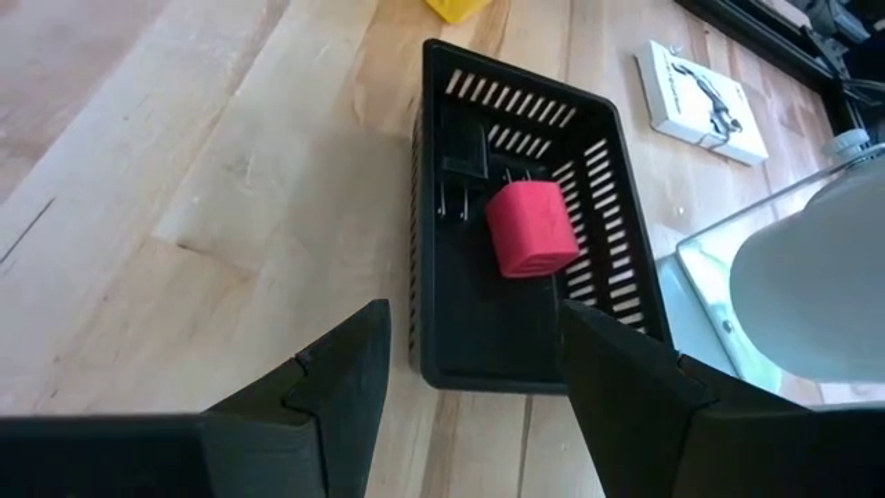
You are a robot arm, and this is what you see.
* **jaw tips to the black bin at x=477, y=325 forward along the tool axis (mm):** 91
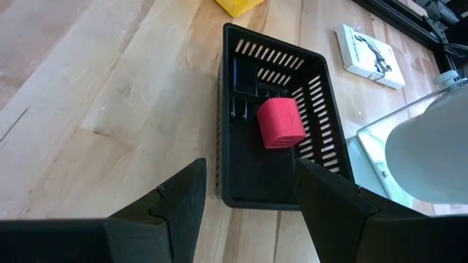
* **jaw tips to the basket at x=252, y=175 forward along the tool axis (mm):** 90
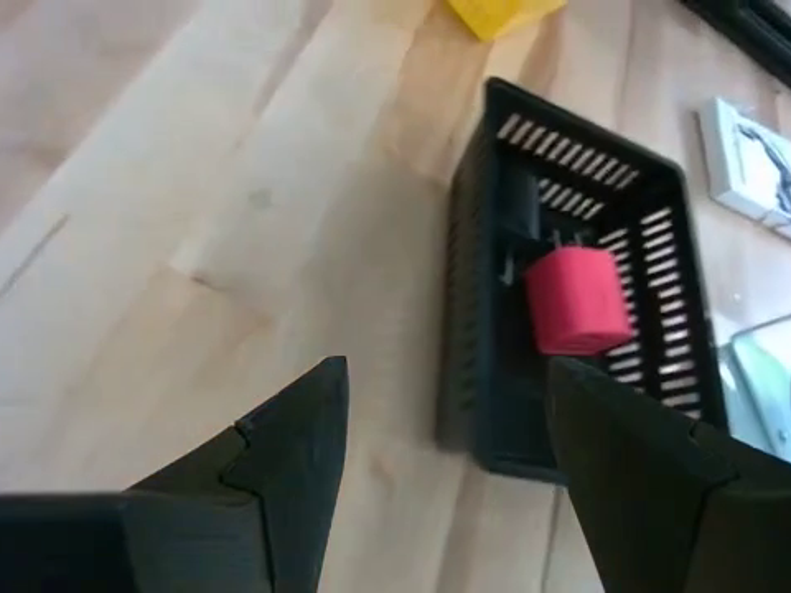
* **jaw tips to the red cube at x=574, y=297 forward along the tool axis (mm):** 113
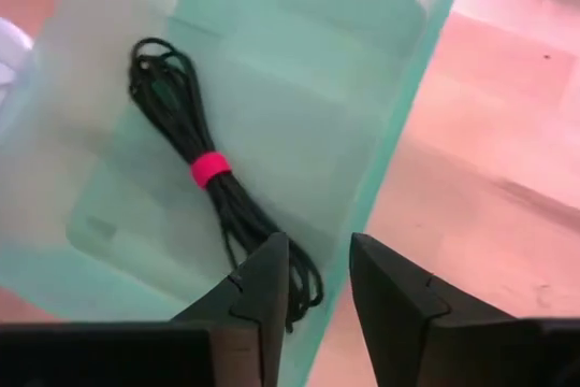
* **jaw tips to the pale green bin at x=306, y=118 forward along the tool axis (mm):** 124
